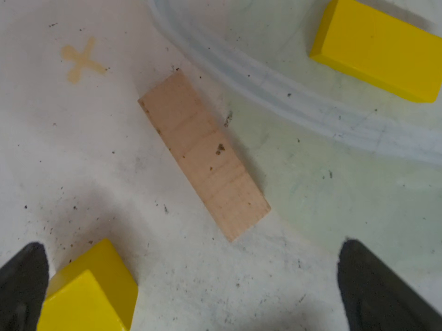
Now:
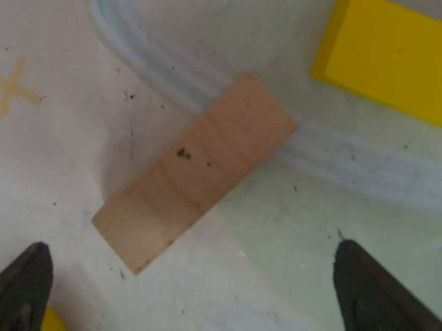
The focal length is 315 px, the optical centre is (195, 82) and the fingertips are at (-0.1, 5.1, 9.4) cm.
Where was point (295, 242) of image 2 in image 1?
[298, 181]
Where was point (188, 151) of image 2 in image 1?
[218, 112]
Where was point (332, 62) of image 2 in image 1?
[325, 44]
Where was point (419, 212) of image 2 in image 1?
[386, 158]
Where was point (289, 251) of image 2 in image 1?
[294, 188]
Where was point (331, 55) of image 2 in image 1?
[325, 39]
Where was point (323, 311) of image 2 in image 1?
[319, 236]
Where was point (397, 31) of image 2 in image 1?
[369, 23]
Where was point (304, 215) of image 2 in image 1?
[305, 161]
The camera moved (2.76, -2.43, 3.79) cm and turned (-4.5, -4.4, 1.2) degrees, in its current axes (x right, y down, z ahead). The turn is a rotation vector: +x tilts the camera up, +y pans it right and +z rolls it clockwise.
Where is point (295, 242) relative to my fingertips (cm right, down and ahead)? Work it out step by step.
Match in image 1: (298, 181)
Lens distortion: small
With the camera's turn undone = (298, 181) rotated by (4.5, 4.4, -1.2) degrees = (325, 154)
Disparity in y = 154 − 242 = -88 px
Pixels from centre = 154 − 82 = 72 px
Depth = (focal length × move down − pixels from centre × move ahead) / disparity = (315 × (-2.43) − 72 × 3.79) / (-88) = (-765.45 − 272.88) / (-88) = -1038.33 / (-88) = 11.8 cm
Right of the camera ≈ 3.8 cm
Down from the camera ≈ 5.6 cm
Offset = (right, down, depth) − fingertips = (3.8, 5.6, 11.8) − (-0.1, 5.1, 9.4) = (3.9, 0.5, 2.4) cm
Between the fingers? no
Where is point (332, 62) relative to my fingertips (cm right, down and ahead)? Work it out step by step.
Match in image 1: (325, 44)
Lens distortion: small
With the camera's turn undone = (325, 44) rotated by (4.5, 4.4, -1.2) degrees = (355, 14)
Disparity in y = 14 − 62 = -48 px
Pixels from centre = 14 − 82 = -68 px
Depth = (focal length × move down − pixels from centre × move ahead) / disparity = (315 × (-2.43) − (-68) × 3.79) / (-48) = (-765.45 − (-257.72)) / (-48) = -507.73 / (-48) = 10.6 cm
Right of the camera = (x − centre x) × depth / focal length = (332 − 195) × 10.6 / 315 = 4.6 cm
Down from the camera = (y − centre y) × depth / focal length = (62 − 82) × 10.6 / 315 = -0.7 cm
Offset = (right, down, depth) − fingertips = (4.6, -0.7, 10.6) − (-0.1, 5.1, 9.4) = (4.7, -5.8, 1.2) cm
Between the fingers? no
